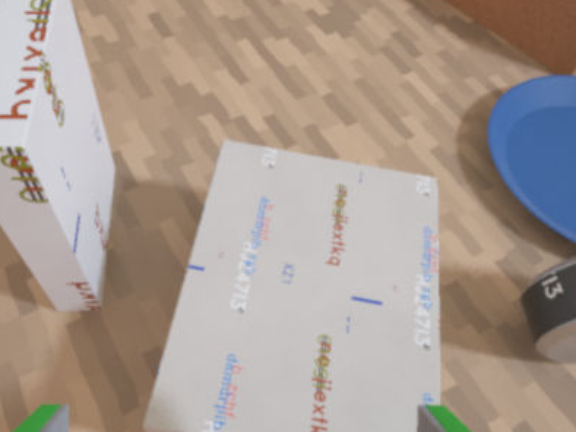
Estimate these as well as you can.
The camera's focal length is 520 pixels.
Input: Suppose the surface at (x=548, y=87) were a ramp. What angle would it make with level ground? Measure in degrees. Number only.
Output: 39
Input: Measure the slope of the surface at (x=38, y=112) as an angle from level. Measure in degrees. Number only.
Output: 88
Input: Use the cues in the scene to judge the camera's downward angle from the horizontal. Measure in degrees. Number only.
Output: 57
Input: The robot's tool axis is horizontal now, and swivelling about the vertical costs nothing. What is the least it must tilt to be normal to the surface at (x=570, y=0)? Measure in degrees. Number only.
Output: 0
